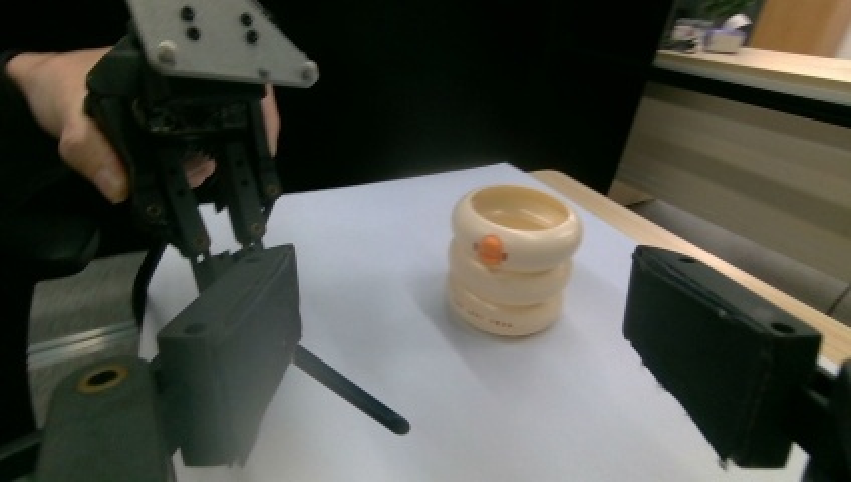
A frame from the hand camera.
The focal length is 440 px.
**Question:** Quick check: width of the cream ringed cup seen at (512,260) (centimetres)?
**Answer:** 9.8 cm

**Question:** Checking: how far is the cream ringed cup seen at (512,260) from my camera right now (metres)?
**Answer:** 0.311 m

